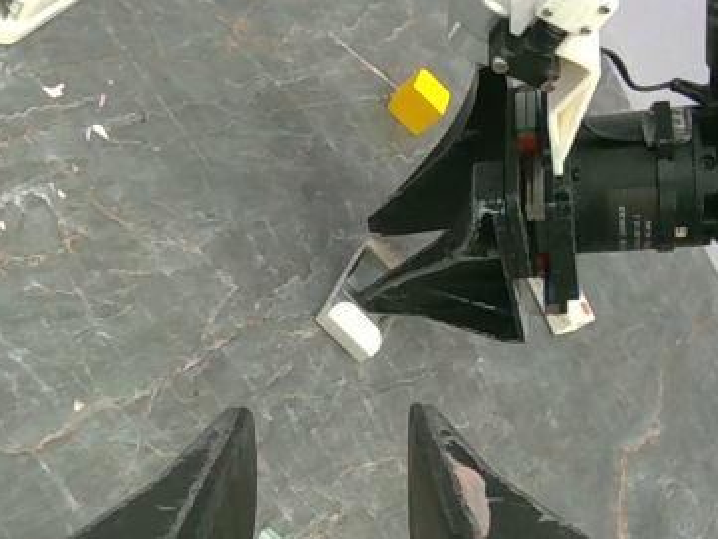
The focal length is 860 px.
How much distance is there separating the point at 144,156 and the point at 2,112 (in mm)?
62

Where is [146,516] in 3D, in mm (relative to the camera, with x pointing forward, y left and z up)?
(94, 24, -28)

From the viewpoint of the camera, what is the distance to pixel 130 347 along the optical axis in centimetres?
33.2

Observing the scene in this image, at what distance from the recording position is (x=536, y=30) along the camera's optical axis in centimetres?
28.7

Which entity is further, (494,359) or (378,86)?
(378,86)

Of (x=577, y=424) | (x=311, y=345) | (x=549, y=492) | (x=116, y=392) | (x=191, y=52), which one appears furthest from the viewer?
(x=577, y=424)

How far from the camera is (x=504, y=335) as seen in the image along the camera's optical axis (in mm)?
399

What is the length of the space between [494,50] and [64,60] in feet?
0.64

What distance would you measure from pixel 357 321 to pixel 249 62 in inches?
6.26

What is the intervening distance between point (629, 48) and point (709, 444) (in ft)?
1.36

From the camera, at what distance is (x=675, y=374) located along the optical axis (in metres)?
0.63

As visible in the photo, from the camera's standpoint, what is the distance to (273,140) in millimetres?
447

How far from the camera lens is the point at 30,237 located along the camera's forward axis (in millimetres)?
325

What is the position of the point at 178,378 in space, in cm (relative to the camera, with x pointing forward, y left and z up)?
(33.9, 7.2, -4.4)

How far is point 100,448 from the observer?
0.994ft

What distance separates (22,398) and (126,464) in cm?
4.3

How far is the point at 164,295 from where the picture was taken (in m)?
0.35

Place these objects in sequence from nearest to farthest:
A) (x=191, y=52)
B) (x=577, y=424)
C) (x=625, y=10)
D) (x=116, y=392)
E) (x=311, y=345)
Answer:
1. (x=116, y=392)
2. (x=311, y=345)
3. (x=191, y=52)
4. (x=577, y=424)
5. (x=625, y=10)

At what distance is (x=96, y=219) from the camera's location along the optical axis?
0.35m

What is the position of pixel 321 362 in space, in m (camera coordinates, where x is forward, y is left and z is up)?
(0.396, 0.018, -0.044)

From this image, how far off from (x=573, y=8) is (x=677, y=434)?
1.281 ft

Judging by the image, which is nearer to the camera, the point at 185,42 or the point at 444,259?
the point at 444,259

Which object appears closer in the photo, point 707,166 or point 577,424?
point 707,166
